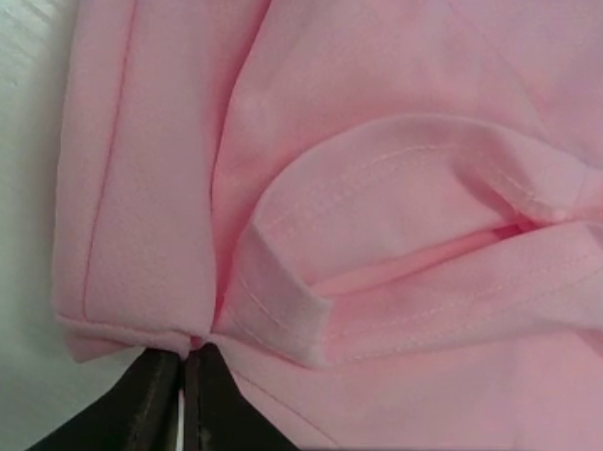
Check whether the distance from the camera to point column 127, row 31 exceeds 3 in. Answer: Yes
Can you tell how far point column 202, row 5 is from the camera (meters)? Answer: 0.160 m
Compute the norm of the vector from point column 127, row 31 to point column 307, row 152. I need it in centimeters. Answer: 5.2 cm
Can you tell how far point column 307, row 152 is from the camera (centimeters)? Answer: 16.8 cm
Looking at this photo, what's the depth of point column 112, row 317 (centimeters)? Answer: 14.3 cm
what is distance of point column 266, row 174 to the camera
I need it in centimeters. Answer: 16.8 cm
